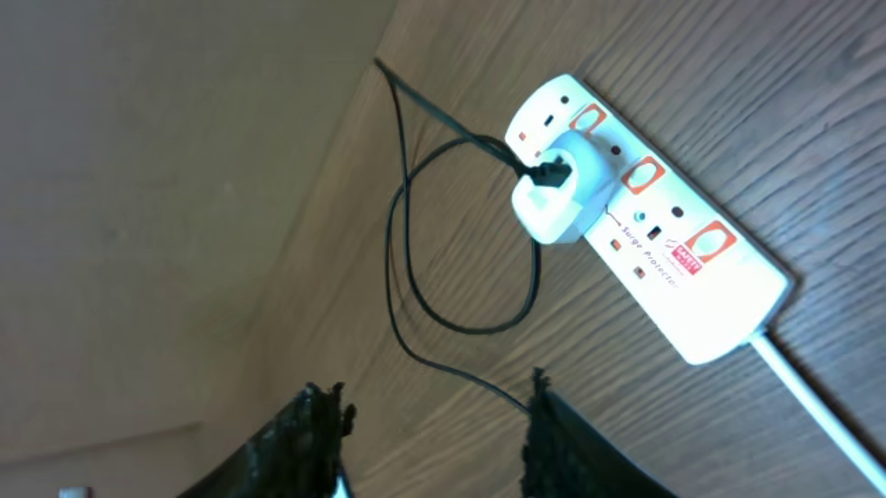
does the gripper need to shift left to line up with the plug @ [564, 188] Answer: no
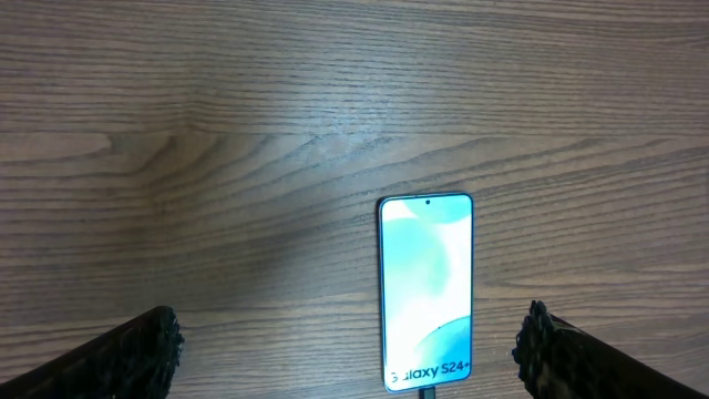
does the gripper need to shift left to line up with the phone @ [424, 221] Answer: no
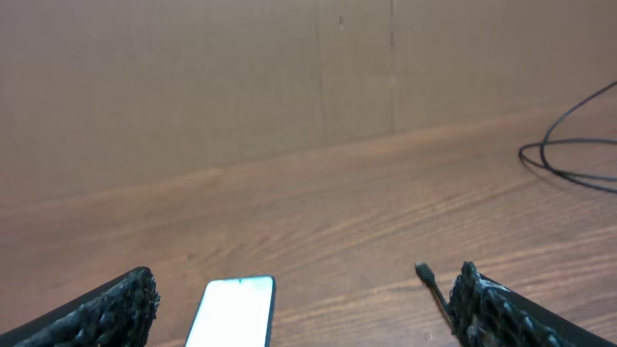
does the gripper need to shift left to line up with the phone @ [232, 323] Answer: yes
